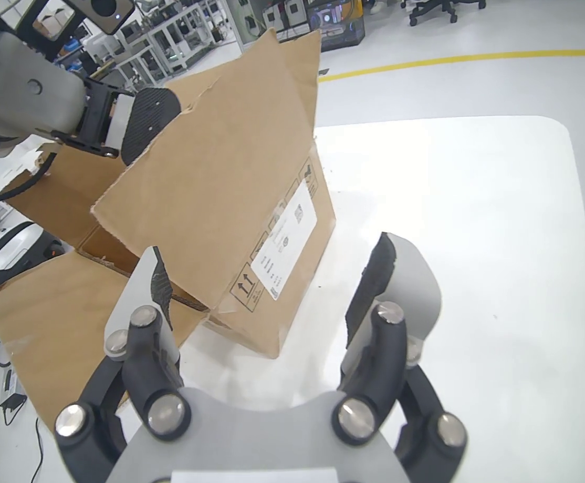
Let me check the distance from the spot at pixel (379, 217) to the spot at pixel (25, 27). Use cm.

42.9 cm.

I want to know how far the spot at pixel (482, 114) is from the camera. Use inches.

53.7 in.

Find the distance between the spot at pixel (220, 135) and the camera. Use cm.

17.6 cm.

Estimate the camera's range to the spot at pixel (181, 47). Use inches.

169.0 in.

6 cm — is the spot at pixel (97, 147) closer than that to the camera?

No.

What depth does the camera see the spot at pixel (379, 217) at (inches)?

15.8 in.

